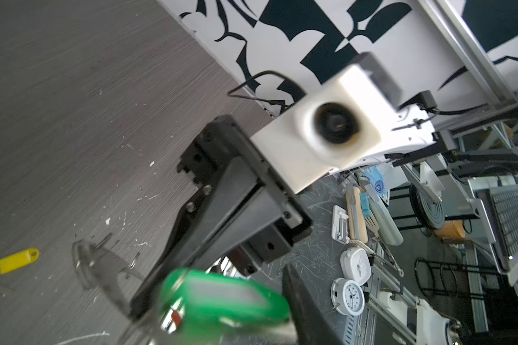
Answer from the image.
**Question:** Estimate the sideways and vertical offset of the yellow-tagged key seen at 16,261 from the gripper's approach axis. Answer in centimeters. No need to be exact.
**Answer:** Left 37 centimeters, down 18 centimeters

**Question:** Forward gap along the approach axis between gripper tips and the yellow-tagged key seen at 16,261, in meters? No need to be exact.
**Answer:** Around 0.16 meters

